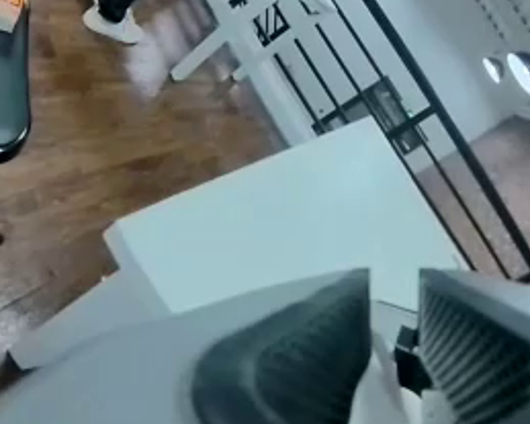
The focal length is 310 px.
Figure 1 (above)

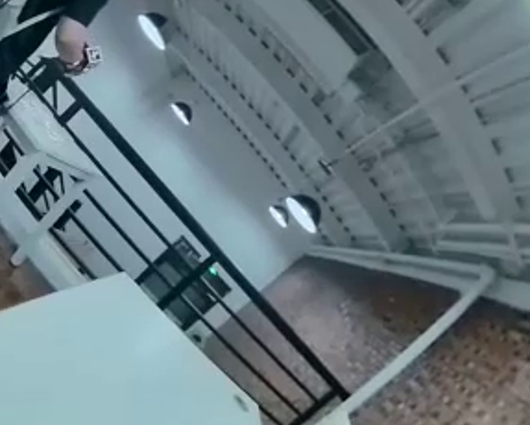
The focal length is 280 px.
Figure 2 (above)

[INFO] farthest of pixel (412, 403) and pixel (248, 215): pixel (248, 215)
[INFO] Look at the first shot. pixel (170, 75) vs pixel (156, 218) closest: pixel (156, 218)
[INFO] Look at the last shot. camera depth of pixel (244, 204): 479.6 centimeters
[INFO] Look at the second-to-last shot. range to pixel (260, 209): 29.1 centimeters
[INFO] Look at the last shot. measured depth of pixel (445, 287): 219.2 centimeters
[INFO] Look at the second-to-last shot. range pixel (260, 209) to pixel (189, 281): 10.2 centimeters
